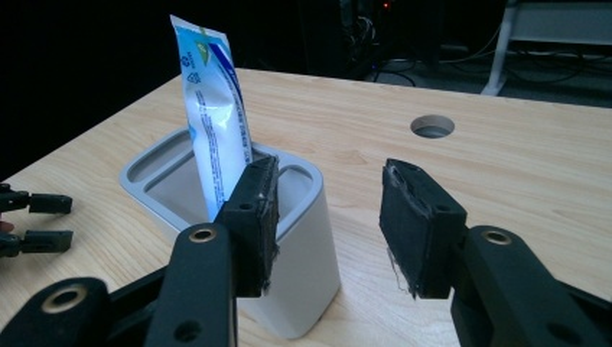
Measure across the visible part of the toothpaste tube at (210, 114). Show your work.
Physical size: about 3.8 cm
Endpoints: (188, 119), (243, 107)
Size in pixels = sqrt((243 - 188)^2 + (119 - 107)^2) = 56 px
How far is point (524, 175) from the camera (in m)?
0.294
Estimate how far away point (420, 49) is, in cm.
157.3
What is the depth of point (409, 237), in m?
0.084
